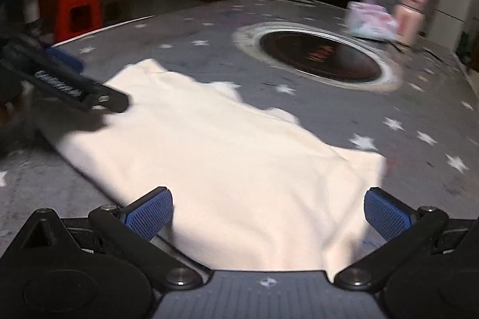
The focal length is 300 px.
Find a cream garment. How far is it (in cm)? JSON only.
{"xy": [264, 195], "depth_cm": 18.2}
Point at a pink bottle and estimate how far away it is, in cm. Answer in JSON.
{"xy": [408, 12], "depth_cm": 68.2}
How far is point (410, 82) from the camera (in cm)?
48.1
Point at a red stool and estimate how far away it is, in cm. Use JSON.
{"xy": [80, 12], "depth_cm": 161.1}
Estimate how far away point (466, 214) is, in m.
0.22
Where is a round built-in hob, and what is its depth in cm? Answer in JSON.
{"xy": [317, 55], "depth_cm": 51.9}
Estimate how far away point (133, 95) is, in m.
0.25
